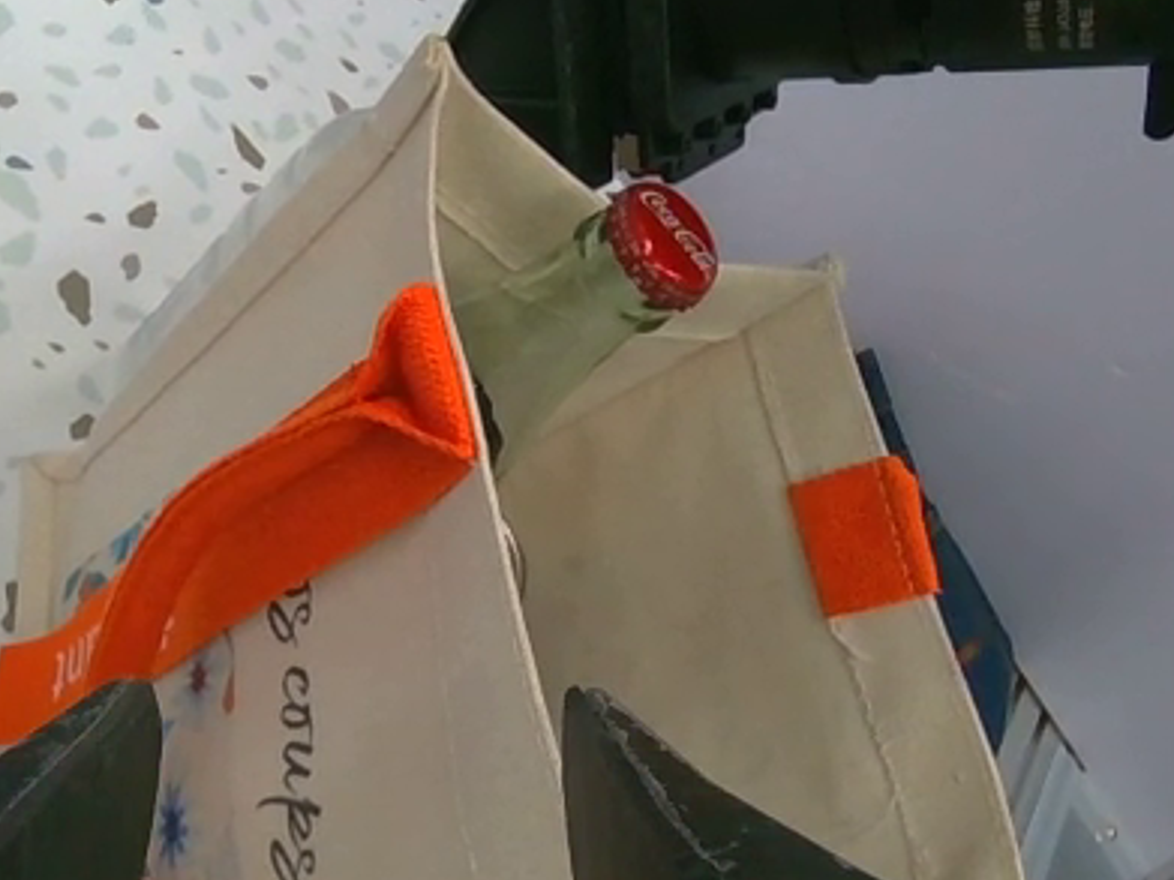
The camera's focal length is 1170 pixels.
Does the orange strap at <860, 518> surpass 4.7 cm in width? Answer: no
